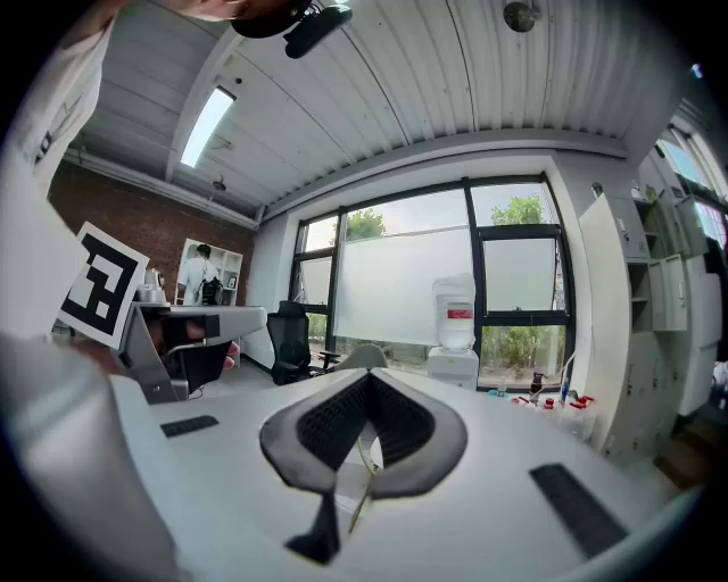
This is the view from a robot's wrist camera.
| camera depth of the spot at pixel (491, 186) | 1.45 meters. |
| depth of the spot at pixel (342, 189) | 2.00 meters. |
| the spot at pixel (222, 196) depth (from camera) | 2.27 meters. |
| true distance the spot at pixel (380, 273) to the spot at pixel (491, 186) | 1.57 meters. |
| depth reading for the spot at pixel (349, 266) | 2.18 meters. |
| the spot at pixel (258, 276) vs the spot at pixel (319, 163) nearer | The spot at pixel (319, 163). |
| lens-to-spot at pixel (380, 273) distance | 1.95 meters. |
